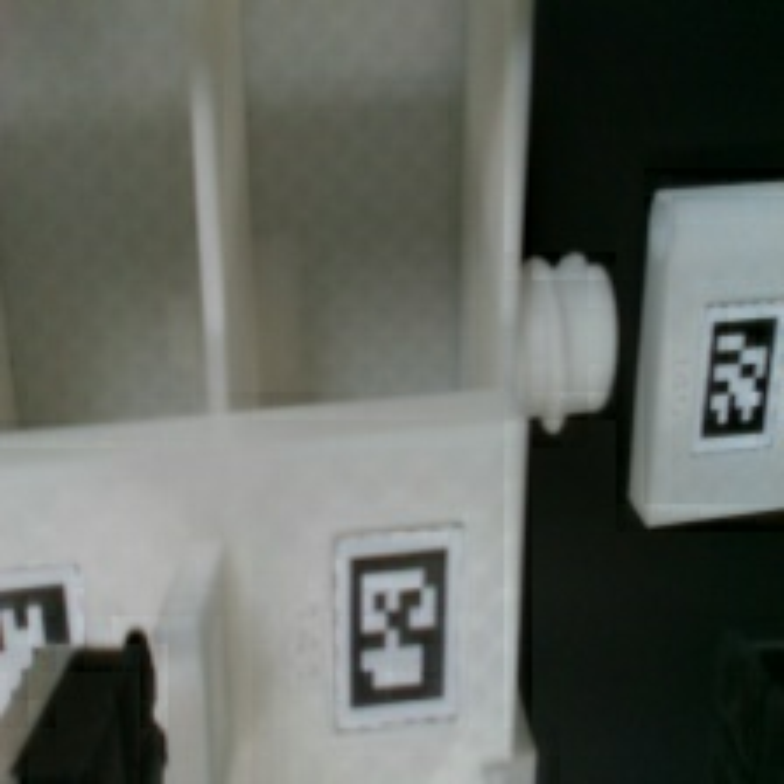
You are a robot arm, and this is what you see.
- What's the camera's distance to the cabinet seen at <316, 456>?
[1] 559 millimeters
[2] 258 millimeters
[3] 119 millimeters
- 3
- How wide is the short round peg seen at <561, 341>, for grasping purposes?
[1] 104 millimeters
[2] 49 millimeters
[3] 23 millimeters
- 3
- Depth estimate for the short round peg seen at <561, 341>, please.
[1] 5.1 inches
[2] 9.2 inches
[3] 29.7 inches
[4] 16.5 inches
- 1
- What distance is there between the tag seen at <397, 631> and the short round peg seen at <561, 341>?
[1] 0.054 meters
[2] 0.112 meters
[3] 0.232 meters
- 1
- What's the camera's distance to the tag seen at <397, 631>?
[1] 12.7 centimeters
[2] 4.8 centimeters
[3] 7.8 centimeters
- 1
